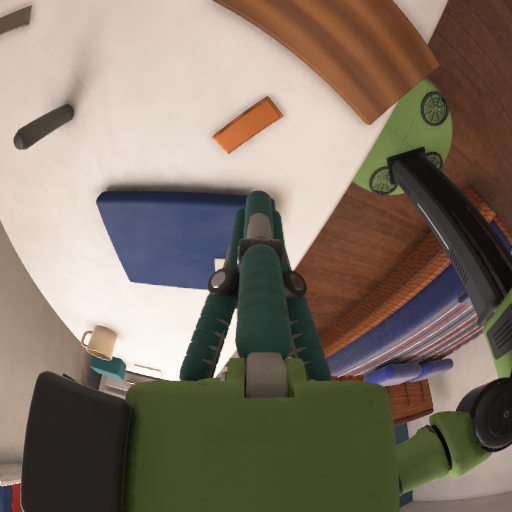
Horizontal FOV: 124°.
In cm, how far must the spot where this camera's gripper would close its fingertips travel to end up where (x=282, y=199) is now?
19.8

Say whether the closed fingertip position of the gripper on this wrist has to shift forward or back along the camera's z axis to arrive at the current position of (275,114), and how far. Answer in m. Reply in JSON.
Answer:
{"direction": "forward", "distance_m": 0.094}

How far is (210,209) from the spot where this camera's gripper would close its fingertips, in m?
0.181

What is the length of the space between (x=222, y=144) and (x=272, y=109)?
7.0cm

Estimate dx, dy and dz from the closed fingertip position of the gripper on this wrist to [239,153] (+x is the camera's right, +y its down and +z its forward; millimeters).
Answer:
(-21, -104, 137)

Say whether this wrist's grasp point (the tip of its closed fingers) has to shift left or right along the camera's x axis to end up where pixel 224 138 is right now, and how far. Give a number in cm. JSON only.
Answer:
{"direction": "left", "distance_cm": 3.7}

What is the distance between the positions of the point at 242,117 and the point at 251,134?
0.023 m

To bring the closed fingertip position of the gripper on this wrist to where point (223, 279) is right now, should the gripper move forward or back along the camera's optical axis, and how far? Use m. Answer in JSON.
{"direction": "back", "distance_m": 0.029}

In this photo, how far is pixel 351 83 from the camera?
186 millimetres

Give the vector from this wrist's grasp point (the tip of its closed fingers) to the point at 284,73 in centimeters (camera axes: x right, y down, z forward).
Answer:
(2.8, -17.0, 6.4)

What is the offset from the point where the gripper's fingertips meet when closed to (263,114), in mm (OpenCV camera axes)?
(7, -133, 94)

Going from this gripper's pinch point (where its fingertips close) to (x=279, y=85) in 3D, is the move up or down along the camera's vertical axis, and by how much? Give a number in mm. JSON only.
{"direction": "up", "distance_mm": 161}

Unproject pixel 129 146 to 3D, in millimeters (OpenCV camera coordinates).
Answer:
(-161, -140, 251)

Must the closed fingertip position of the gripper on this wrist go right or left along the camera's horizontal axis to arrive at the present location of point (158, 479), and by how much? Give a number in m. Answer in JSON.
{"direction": "left", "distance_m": 0.018}

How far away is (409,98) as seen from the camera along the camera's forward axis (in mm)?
555

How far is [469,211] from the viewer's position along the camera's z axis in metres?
0.452

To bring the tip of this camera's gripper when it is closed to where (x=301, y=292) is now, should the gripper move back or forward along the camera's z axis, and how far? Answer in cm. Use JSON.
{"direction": "back", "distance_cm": 2.8}

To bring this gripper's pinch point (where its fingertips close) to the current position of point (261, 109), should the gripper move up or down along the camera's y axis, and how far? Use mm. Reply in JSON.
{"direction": "up", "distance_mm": 137}

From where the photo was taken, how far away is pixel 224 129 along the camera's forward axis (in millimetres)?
238

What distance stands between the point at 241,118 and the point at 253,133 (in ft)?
0.073
